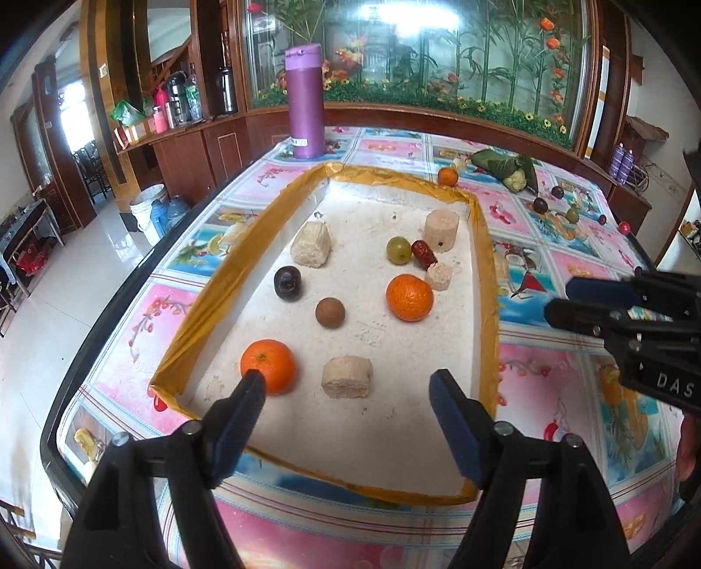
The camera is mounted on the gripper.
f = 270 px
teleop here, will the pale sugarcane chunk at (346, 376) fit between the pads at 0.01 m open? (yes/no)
No.
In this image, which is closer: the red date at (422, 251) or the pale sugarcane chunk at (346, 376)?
The pale sugarcane chunk.
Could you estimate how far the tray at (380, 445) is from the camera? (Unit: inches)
About 5.5 in.
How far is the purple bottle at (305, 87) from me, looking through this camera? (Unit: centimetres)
About 33.7 cm.
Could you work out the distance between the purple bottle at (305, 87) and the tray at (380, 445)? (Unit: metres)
About 0.488 m.
